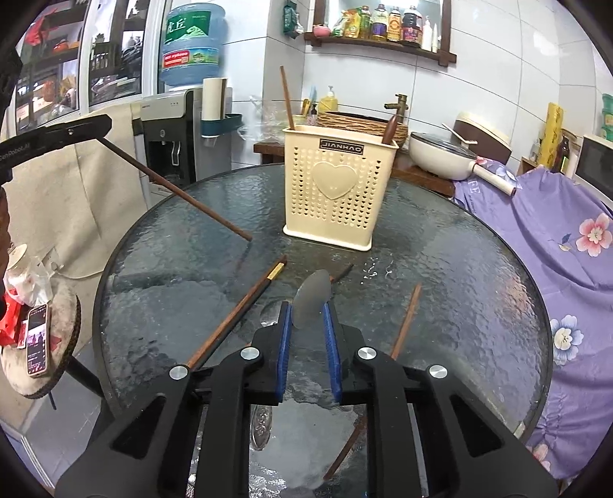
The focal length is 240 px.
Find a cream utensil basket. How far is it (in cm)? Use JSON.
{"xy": [337, 172], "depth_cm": 28.1}
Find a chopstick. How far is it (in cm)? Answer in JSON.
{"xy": [412, 308], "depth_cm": 25.1}
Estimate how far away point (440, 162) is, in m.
0.68
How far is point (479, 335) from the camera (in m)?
0.22
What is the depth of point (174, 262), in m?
0.29
